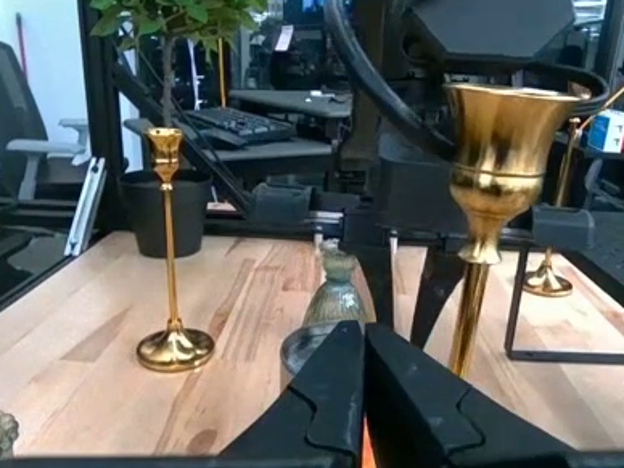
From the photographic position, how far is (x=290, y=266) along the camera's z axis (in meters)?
0.68

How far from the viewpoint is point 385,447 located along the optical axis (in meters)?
0.08

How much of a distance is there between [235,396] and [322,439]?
368 mm

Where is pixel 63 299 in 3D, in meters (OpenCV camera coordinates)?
(-0.268, 0.071, 0.561)

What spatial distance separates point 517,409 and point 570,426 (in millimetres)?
39

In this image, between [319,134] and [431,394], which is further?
[319,134]

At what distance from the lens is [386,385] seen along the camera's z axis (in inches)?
3.12

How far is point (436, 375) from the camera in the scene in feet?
0.25

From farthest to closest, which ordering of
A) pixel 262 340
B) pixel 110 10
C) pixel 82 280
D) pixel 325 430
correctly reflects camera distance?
pixel 82 280 → pixel 110 10 → pixel 262 340 → pixel 325 430

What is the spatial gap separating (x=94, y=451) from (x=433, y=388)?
34.1cm

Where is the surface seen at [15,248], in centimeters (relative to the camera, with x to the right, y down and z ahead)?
(-40.4, 2.0, 71.2)

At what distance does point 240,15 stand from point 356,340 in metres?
0.59

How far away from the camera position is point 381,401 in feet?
0.27

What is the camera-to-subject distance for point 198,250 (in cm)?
72.0

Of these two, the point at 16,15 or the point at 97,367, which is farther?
the point at 16,15

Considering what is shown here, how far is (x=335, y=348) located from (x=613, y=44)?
399.2 cm

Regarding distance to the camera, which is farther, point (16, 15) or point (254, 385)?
point (16, 15)

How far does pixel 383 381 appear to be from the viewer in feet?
0.27

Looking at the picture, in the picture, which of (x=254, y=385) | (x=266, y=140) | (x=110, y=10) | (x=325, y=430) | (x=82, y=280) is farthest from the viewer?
(x=266, y=140)

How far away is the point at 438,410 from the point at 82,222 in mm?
729

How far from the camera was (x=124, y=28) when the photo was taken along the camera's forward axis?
2.234ft

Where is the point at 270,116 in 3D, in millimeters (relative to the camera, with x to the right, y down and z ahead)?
(-112, -322, 1450)

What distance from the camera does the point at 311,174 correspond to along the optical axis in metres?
1.23
